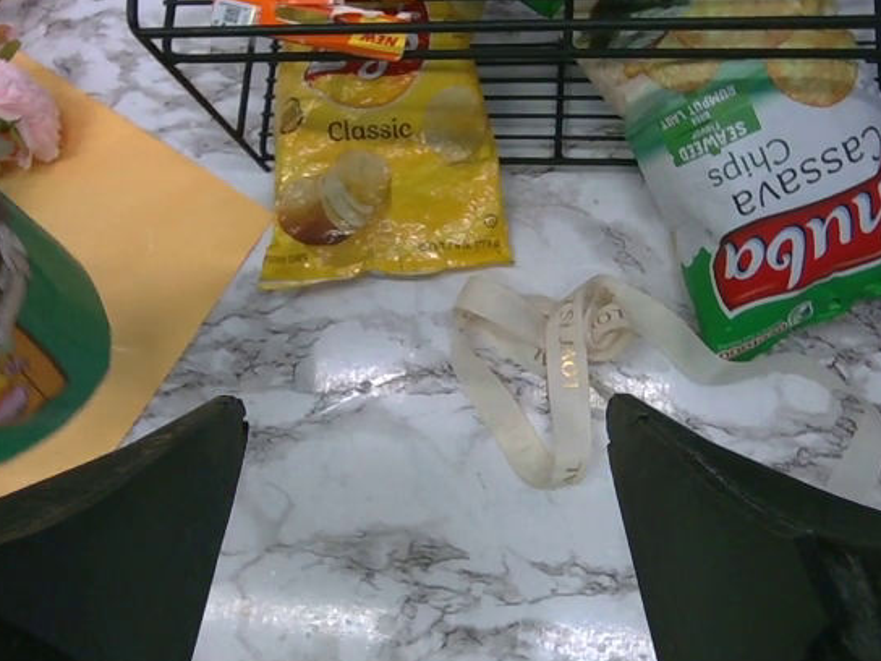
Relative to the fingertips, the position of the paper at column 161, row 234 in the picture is higher.
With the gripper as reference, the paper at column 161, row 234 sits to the left.
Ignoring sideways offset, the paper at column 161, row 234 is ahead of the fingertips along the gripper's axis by 27.8 cm.
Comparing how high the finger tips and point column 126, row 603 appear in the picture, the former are higher.
